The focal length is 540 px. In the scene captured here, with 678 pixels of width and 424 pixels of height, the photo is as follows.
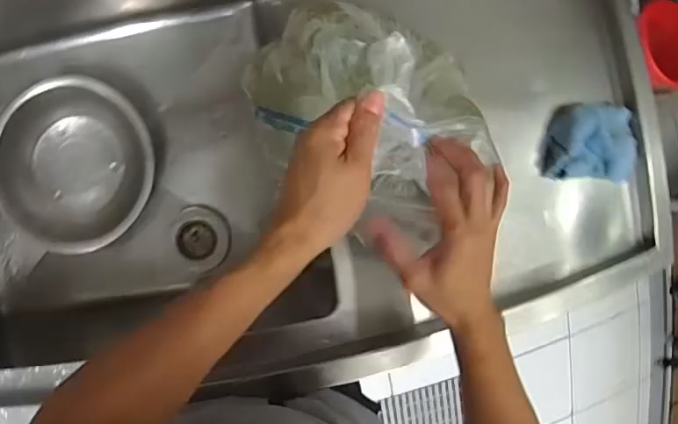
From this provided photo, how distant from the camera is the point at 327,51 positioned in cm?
46.9

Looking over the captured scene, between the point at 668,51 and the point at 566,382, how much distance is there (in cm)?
107.1

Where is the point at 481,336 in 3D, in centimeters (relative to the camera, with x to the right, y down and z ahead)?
(12.8, 11.2, 46.4)

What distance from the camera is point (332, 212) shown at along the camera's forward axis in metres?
0.389

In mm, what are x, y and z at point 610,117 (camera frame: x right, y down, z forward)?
(365, -114, 648)

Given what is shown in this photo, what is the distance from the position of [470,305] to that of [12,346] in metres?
0.850

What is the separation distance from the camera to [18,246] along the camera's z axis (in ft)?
2.923

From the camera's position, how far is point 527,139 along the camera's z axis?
2.298 ft

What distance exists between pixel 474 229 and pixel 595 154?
1.005ft

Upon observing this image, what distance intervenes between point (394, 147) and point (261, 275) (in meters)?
0.159

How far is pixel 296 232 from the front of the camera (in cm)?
38.4

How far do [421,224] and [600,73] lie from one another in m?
0.382

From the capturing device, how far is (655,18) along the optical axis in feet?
4.309

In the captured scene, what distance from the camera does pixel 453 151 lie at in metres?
0.478

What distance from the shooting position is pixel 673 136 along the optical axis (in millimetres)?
1623

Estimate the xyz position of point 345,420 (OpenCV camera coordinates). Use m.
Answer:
(0.013, 0.239, 0.589)

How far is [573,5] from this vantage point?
648 millimetres
